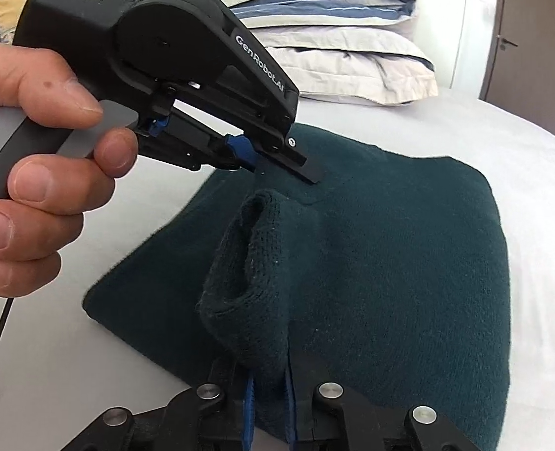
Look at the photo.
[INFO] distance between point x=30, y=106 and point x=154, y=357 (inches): 4.8
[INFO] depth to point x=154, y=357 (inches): 5.1
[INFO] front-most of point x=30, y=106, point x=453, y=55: point x=30, y=106
